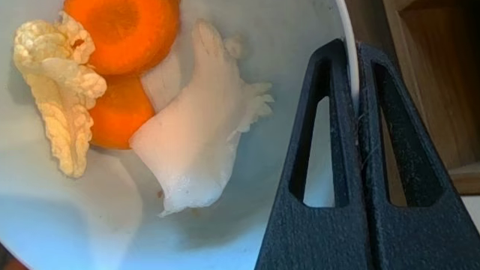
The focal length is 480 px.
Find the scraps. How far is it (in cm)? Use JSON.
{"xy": [129, 79], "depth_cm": 16.5}
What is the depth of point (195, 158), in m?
0.159
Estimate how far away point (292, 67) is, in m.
0.160
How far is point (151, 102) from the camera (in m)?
0.167
